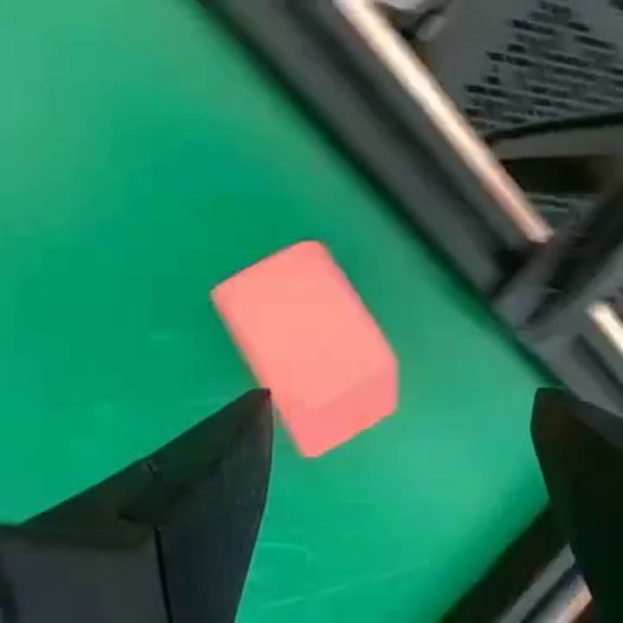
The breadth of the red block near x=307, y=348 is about 1.3 inches.
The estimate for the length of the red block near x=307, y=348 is 2.0 inches.
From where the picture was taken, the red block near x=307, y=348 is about 5.3 inches away.
